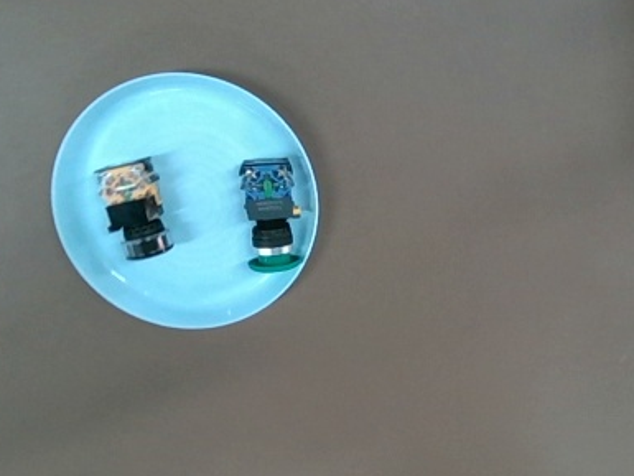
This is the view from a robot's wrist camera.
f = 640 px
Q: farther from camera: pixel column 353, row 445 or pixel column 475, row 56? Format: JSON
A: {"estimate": "pixel column 353, row 445"}
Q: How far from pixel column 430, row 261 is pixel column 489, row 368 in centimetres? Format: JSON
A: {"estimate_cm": 11.0}
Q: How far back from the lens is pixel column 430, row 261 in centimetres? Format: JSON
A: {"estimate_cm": 49.4}
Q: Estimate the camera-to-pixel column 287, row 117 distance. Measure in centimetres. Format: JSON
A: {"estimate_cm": 46.1}
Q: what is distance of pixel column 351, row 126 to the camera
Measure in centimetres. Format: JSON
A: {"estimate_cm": 46.4}
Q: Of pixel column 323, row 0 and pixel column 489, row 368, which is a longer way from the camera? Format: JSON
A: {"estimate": "pixel column 489, row 368"}
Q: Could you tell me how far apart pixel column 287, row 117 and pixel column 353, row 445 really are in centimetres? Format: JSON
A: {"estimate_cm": 27.9}
